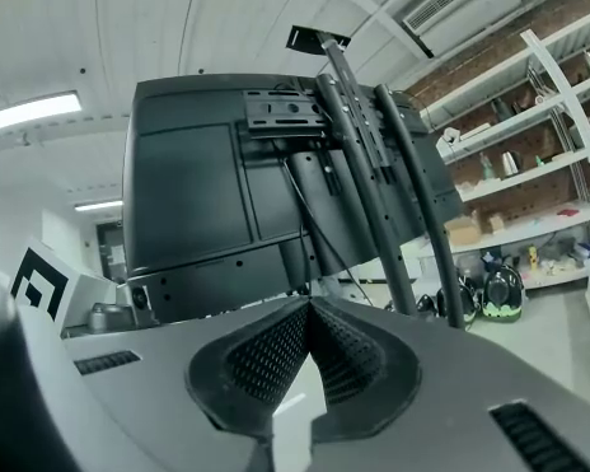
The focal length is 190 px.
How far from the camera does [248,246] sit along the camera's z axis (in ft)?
1.314

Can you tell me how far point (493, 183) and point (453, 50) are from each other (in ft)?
5.320

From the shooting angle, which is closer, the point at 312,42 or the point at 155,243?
the point at 155,243

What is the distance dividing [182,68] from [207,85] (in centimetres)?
165.8

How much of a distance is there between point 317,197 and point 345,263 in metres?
0.164

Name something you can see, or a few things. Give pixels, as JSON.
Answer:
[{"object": "cable", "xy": [305, 216]}]

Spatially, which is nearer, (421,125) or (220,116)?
(220,116)

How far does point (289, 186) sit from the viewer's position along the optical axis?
1.501ft

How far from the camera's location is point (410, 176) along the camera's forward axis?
1.549 feet

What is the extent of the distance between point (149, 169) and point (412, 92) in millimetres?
2796

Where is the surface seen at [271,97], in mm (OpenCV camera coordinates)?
(-64, -328, 392)

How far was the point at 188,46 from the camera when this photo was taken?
3.641 ft

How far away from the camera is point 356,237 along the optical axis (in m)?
0.444

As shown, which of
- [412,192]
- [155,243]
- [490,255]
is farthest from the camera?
[490,255]

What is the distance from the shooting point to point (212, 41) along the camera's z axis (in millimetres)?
1132

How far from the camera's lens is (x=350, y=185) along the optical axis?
1.512ft

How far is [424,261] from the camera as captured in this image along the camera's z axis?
7.179ft

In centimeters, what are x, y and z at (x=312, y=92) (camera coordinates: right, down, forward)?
(3.9, -38.1, 42.8)
